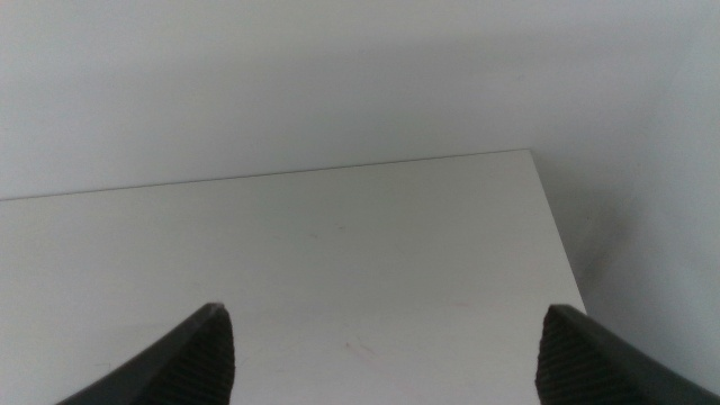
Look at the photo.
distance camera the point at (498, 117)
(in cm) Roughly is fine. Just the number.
57
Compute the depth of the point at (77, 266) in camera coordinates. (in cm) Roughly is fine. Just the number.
57
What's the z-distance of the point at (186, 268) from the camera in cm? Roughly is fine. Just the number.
55
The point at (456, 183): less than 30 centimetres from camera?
No
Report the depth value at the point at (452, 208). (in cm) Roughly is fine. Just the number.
58
